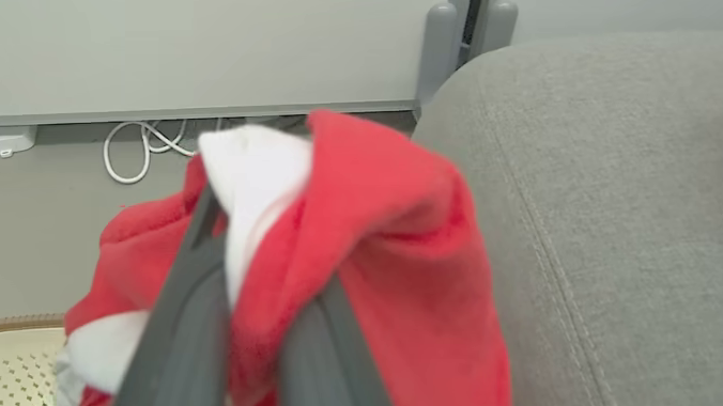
In terms of distance from the camera, does point (x=681, y=358) exceed point (x=556, y=125)? (yes/no)
no
How far off is point (x=701, y=93) from whoever took this picture in mm?
379
I'd like the distance from the camera to point (x=671, y=376). In mm, please.
254
Range to point (x=681, y=129) in mm?
352
Is distance camera to point (x=40, y=271) smaller than 900 mm? (yes/no)
yes
I want to know how far point (x=524, y=113) is from the camera. In mm, please.
386
how far is point (x=681, y=129) from point (x=556, y=125) in real life
In mm, please.
69
Judging from the image, how far is point (x=681, y=358) from point (x=524, y=113) in mm?
184
